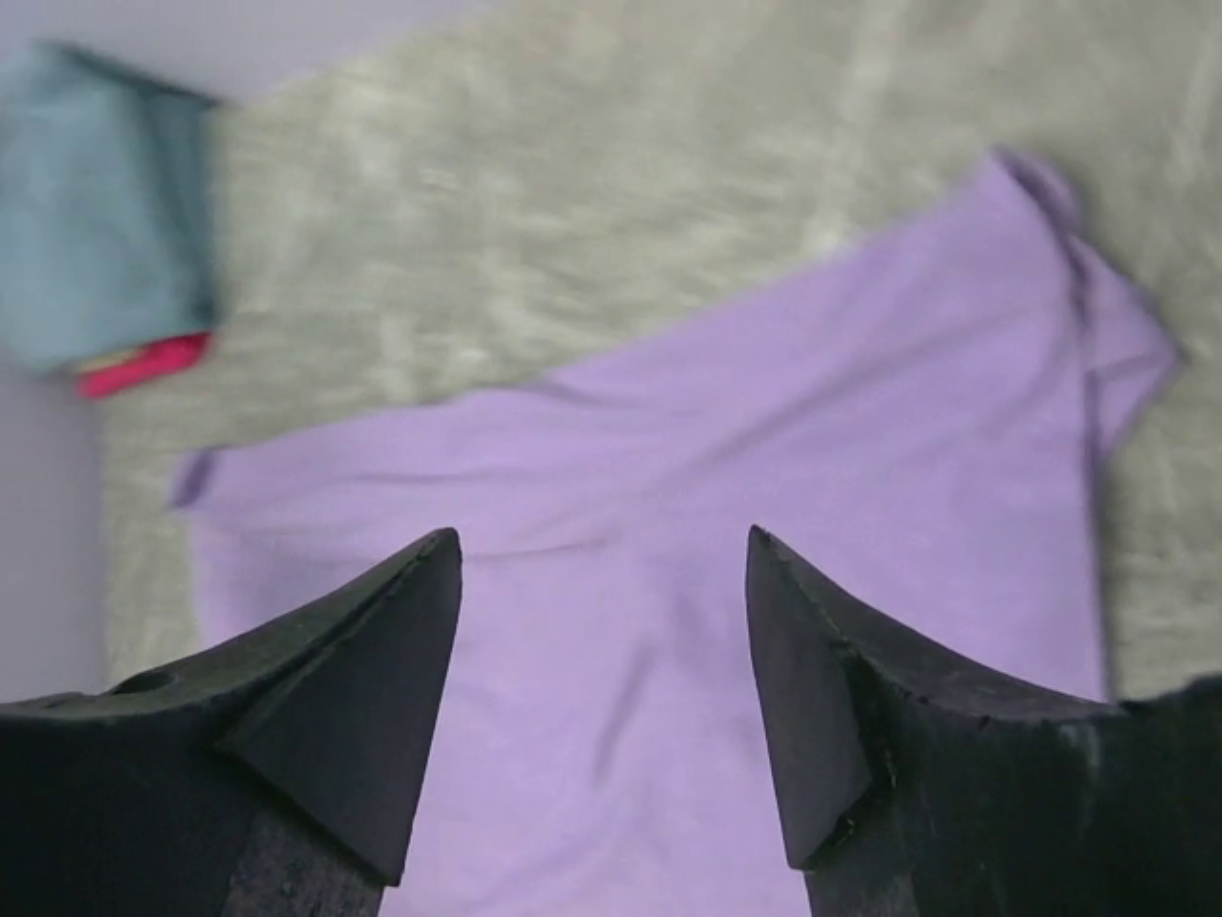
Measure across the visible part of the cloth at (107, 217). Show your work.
Real span ≈ 21.0 cm
Opposite edges: (107, 62), (107, 352)
Span in the image = 352 − 62 = 290 px
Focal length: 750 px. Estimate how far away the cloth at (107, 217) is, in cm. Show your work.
Depth = focal length × real span ÷ span in the image = 750 × 21.0 ÷ 290 = 54.3 cm
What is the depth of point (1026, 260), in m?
0.26
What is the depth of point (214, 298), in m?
0.59
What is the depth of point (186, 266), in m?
0.57
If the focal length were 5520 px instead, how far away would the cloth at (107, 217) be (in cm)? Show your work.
Depth = focal length × real span ÷ span in the image = 5520 × 21.0 ÷ 290 = 399.7 cm
